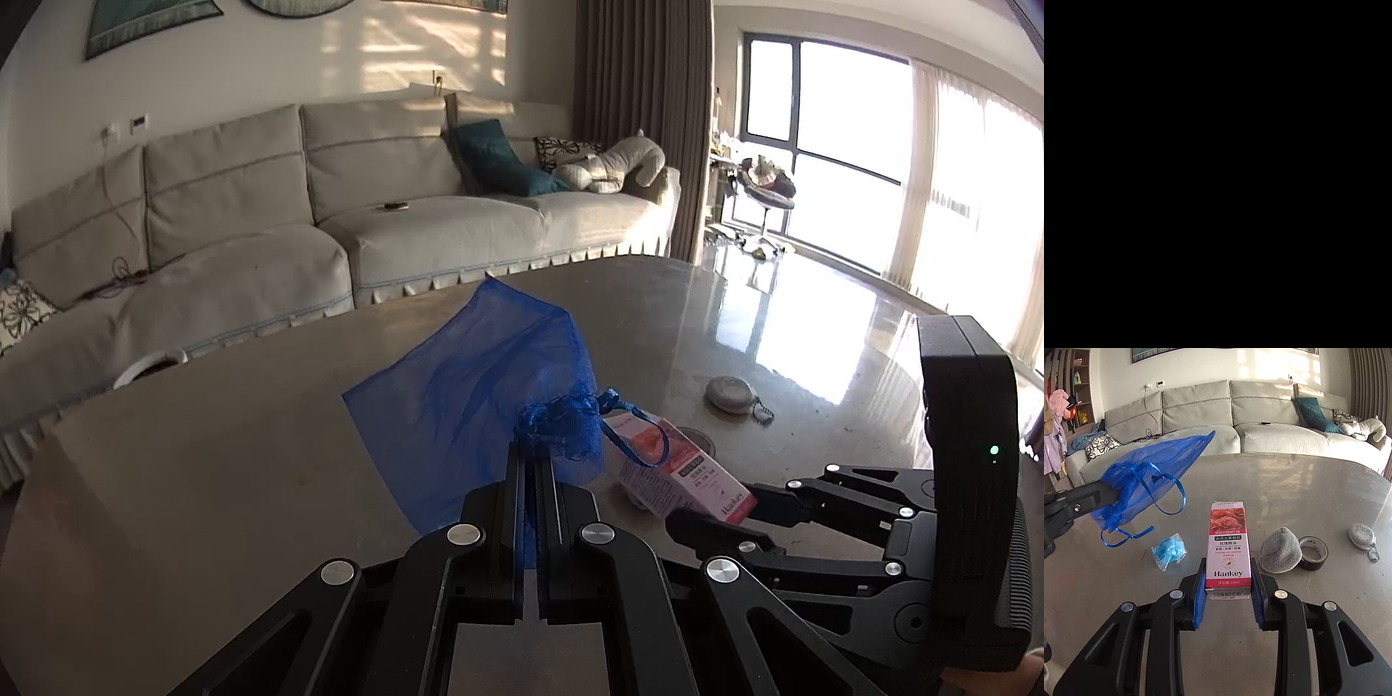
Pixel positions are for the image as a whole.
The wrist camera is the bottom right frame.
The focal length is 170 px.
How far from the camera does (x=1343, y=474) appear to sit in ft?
1.37

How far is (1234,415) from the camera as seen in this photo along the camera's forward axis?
141.7 centimetres

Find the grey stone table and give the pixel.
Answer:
(1309, 482)

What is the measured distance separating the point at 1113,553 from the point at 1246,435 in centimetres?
111.7

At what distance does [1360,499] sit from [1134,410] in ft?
6.87

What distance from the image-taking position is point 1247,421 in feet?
4.66

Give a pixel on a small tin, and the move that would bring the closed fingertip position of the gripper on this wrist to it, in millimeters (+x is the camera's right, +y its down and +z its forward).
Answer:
(1361, 535), offset (241, -17, 78)

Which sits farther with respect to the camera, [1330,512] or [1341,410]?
[1341,410]

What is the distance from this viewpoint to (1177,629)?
0.197ft

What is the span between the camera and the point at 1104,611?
169mm

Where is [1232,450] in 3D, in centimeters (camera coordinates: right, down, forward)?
(9.4, -50.6, 108.3)

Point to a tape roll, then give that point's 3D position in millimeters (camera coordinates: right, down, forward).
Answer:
(1314, 553), at (137, 44, 204)

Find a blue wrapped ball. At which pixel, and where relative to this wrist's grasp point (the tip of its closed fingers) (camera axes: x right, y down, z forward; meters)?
(1169, 552), offset (-0.076, 0.003, 0.088)

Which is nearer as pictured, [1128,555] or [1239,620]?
[1239,620]

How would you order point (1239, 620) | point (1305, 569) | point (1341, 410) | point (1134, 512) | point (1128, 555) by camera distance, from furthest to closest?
point (1341, 410) → point (1128, 555) → point (1305, 569) → point (1239, 620) → point (1134, 512)

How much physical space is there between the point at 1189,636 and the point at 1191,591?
11.5cm

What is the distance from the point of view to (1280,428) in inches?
42.10

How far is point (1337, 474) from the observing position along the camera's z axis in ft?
1.38

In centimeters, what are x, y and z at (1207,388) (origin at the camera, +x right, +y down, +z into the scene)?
(-13.8, -141.2, 131.4)

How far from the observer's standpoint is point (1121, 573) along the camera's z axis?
223 mm

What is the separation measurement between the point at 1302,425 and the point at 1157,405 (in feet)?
5.17

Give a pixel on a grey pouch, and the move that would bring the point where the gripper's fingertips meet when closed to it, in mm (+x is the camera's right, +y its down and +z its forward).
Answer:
[1280, 555], offset (65, 1, 57)
